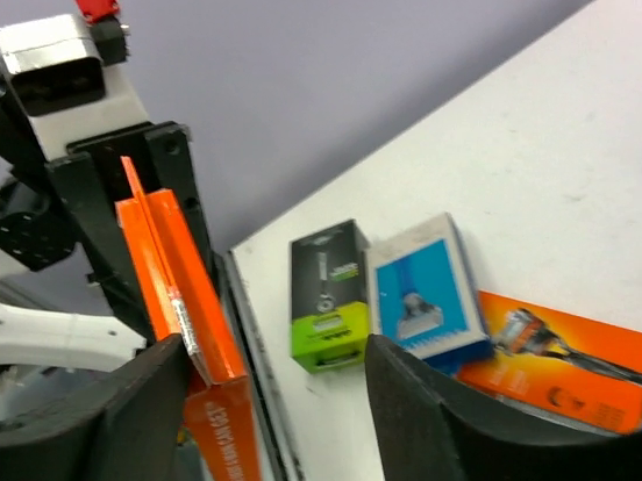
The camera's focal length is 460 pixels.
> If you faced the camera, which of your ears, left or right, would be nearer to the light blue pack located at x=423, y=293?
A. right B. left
B.
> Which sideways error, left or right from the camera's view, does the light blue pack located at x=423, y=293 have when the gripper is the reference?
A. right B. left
A.
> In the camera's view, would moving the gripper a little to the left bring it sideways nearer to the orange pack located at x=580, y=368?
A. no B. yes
A.
